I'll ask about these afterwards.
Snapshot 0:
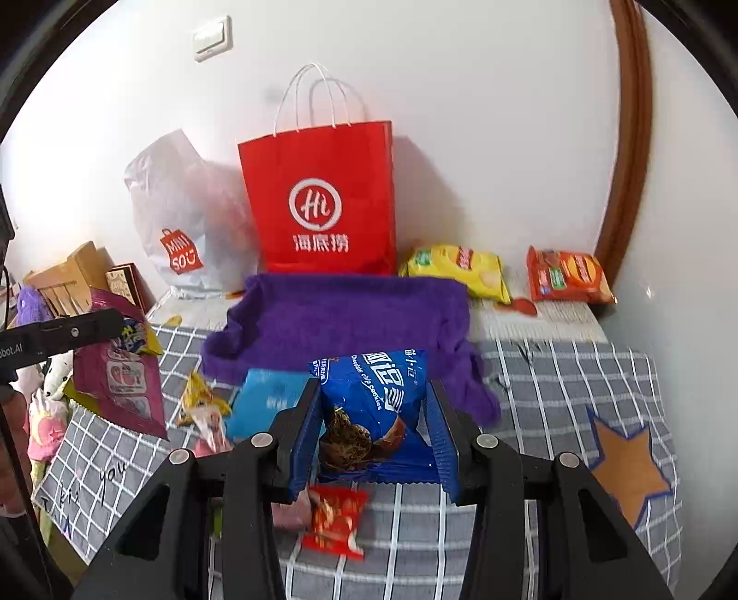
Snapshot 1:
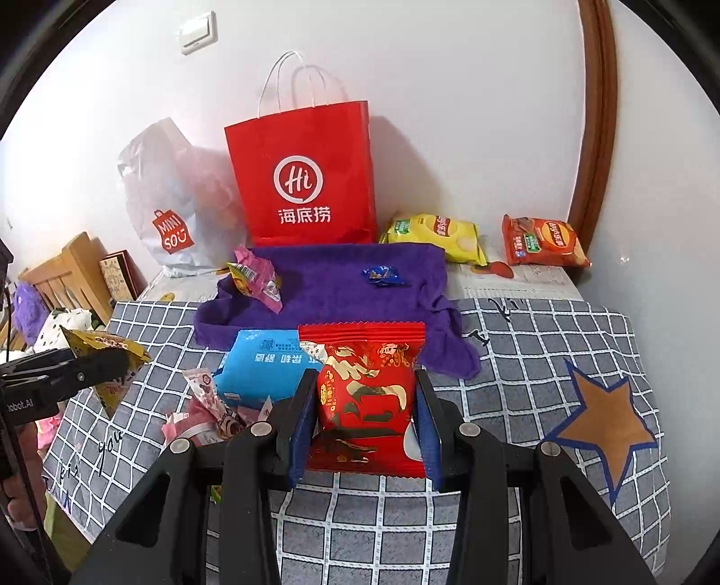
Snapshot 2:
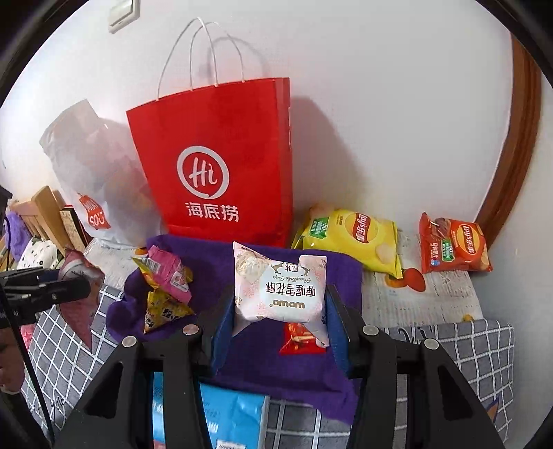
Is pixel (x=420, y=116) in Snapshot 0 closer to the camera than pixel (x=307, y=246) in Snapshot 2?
no
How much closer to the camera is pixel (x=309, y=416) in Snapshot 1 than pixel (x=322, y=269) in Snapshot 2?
2.5 cm
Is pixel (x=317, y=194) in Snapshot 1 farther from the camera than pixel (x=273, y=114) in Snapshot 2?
yes
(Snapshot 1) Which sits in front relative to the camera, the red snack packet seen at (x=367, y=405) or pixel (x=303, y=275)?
the red snack packet seen at (x=367, y=405)
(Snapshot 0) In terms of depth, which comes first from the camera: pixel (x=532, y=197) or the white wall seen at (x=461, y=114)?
the white wall seen at (x=461, y=114)
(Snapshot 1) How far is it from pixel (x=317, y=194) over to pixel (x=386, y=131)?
about 18.3 cm
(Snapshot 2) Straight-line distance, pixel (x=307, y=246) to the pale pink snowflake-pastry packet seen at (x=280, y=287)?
about 23.3 cm
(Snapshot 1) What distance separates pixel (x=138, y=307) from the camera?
about 40.3 cm
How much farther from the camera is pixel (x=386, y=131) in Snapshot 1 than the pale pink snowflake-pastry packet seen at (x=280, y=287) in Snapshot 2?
33.4 cm
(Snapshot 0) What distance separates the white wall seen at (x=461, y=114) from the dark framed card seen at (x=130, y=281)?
about 97.9 cm
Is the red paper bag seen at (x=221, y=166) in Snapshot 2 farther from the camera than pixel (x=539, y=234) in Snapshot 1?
no
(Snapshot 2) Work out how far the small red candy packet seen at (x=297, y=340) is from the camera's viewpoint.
about 23.0 cm
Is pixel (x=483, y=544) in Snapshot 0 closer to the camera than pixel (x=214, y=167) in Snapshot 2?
yes
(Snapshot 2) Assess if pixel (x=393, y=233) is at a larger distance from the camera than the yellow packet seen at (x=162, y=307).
yes
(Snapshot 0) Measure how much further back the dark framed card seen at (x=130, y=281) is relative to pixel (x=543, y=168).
about 23.9 cm
